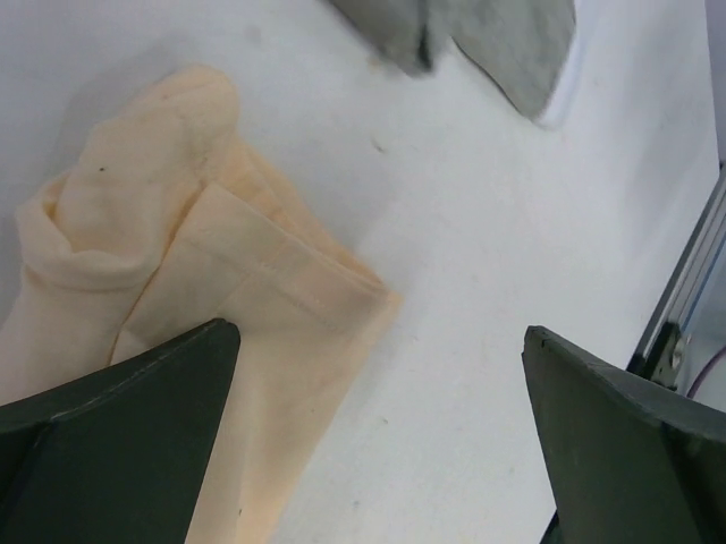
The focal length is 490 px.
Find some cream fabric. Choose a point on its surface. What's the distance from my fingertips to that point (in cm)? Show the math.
Where the fingertips would meet: at (377, 334), depth ~ 14.9 cm
Cream fabric: at (175, 238), depth ~ 12.7 cm
Forward = object depth - fingertip depth = 12.7 - 14.9 = -2.2 cm
Right of the fingertips ~ -5.2 cm
Down from the fingertips ~ -2.7 cm
Straight-line distance = sqrt(forward**2 + right**2 + down**2) = sqrt((-2.2)**2 + (-5.2)**2 + (-2.7)**2) = 6.3 cm
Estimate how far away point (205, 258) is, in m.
0.133
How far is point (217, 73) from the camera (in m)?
0.134
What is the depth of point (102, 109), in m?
0.122
